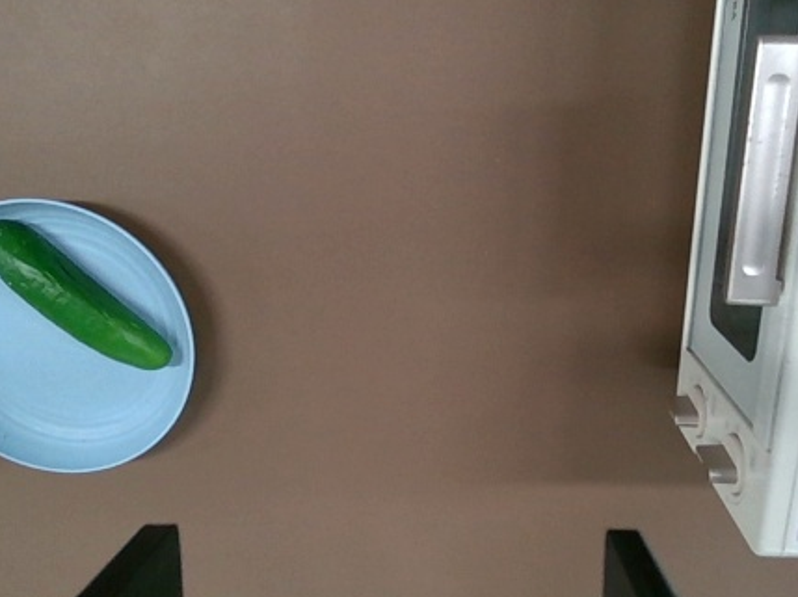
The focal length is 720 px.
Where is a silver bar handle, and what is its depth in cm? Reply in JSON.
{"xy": [784, 54], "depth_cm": 33.9}
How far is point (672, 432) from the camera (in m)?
0.60
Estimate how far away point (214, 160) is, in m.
0.54
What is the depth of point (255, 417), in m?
0.60
